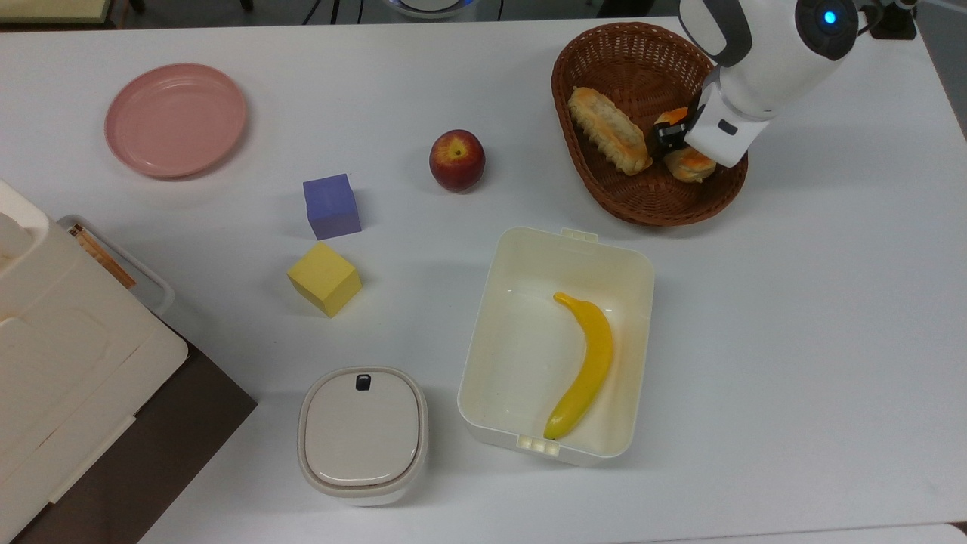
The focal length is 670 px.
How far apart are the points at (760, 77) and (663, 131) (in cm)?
19.0
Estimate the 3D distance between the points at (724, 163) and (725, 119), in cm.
4.8
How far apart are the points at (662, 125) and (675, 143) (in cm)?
4.8
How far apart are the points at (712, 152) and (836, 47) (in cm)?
16.6
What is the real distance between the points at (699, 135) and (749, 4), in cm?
14.9
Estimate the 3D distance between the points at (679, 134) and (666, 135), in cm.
1.7
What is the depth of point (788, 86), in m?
0.66
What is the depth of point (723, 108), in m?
0.74
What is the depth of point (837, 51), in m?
0.62
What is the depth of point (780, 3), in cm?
62.3
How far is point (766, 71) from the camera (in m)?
0.66
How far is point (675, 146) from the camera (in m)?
0.89
